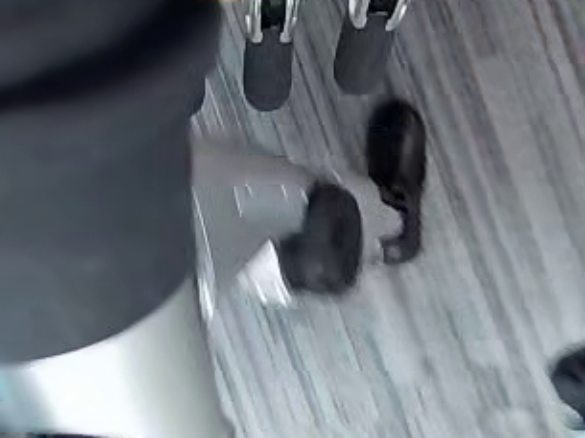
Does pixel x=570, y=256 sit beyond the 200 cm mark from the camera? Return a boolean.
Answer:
false
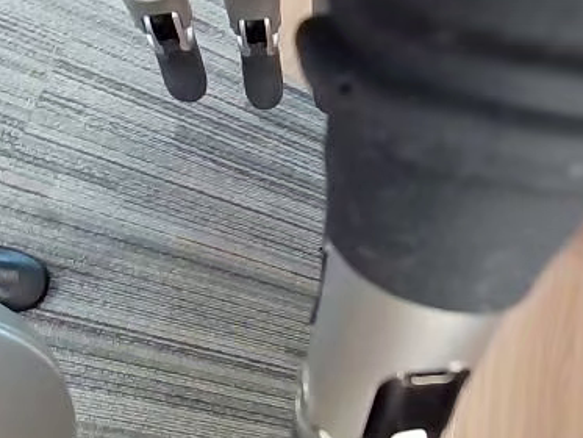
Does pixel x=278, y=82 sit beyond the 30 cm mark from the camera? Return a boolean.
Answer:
false
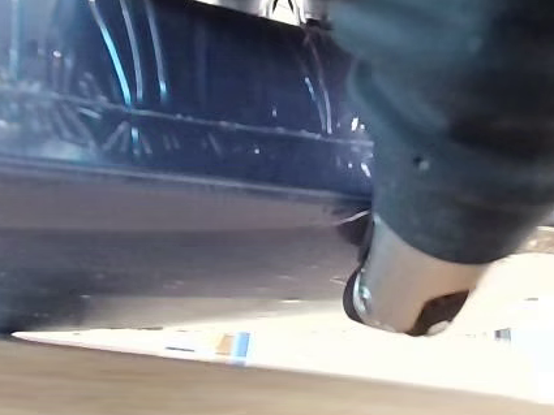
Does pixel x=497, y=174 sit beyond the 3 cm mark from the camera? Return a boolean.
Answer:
true
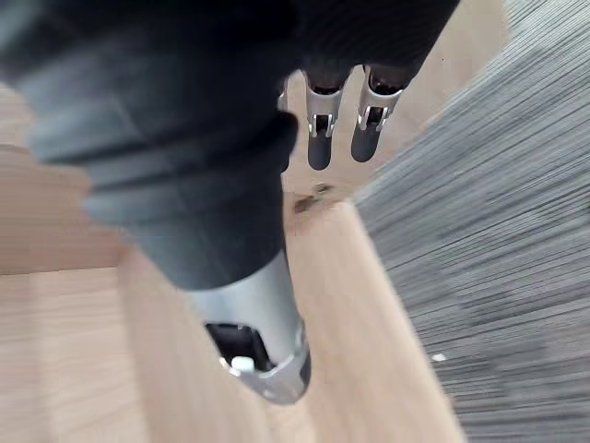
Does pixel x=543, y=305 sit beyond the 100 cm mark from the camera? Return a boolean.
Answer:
false
